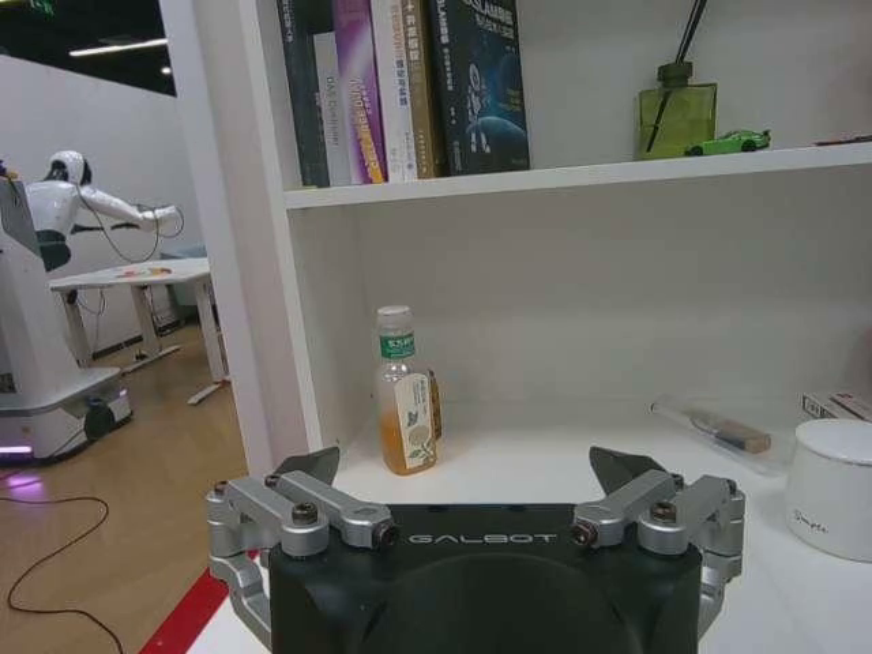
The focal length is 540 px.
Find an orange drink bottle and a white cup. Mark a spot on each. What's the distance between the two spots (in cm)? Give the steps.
Orange drink bottle: at (405, 410), depth ≈ 61.5 cm
White cup: at (834, 485), depth ≈ 43.8 cm
Gap across the image ≈ 36.8 cm
Depth gap = 61.5 − 43.8 = 17.7 cm
Distance = √(gap across the image² + depth gap²) = √(36.8² + 17.7²) = 40.8 cm
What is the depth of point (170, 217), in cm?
254.2
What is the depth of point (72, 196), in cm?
261.5
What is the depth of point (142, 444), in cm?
253.3
